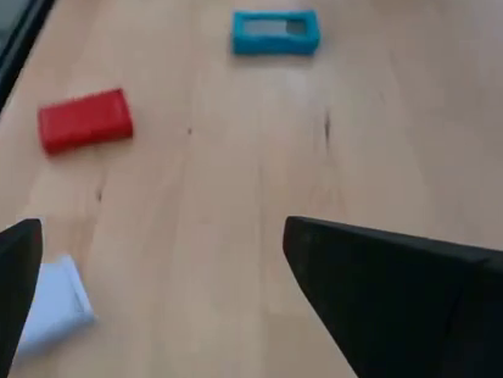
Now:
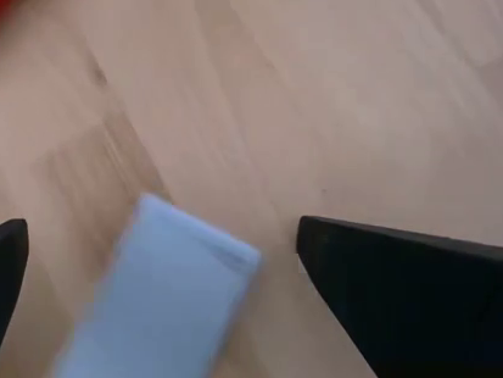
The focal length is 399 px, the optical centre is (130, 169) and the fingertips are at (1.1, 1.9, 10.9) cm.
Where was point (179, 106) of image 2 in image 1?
[121, 232]
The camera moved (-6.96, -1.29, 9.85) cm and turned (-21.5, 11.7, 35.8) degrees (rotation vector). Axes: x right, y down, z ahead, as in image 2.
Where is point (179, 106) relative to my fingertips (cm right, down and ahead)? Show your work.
In image 1: (121, 232)
Lens distortion: small
With the camera's turn undone = (121, 232) rotated by (21.5, -11.7, -35.8) degrees = (35, 108)
Parallax in x = 35 - 179 = -144 px
Pixels from centre = 35 - 130 = -95 px
Depth = (focal length × move right - pixels from centre × move ahead) / parallax = (399 × (-6.96) - (-95) × 9.85) / (-144) = (-2777.04 - (-935.75)) / (-144) = -1841.29 / (-144) = 12.8 cm
Right of the camera = (x - centre x) × depth / focal length = (179 - 130) × 12.8 / 399 = 1.6 cm
Down from the camera = (y - centre y) × depth / focal length = (106 - 169) × 12.8 / 399 = -2.0 cm
From the fingertips = (right, down, depth) - fingertips = (1.6, -2.0, 12.8) - (1.1, 1.9, 10.9) = (0.5, -3.9, 1.9) cm
Would the fingertips close on that exact spot? no
